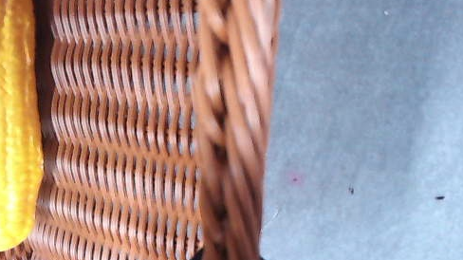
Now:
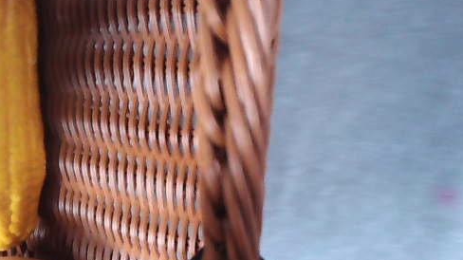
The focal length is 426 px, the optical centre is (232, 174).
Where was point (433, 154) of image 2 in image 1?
[278, 142]
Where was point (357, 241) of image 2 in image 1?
hidden
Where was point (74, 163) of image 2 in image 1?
moved
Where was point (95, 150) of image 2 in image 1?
moved
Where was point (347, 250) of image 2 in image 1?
hidden
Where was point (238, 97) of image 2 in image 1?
moved
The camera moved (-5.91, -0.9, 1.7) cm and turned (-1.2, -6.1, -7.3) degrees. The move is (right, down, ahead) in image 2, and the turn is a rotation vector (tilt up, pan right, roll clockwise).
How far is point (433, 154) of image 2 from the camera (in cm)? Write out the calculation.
Match in image 1: (278, 142)
Lens distortion: small
With the camera's turn undone = (278, 142) rotated by (1.2, 6.1, 7.3) degrees = (329, 142)
Shift in x = 329 - 433 = -104 px
Pixels from centre = 329 - 232 = 97 px
Depth = (focal length * move right - pixels from centre * move ahead) / shift = (426 * (-5.91) - 97 * 1.7) / (-104) = (-2517.66 - 164.9) / (-104) = -2682.56 / (-104) = 25.8 cm
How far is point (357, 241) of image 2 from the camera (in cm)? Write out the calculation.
Match in image 1: hidden, so can't triangulate
Depth by eye ≈ 28.5 cm
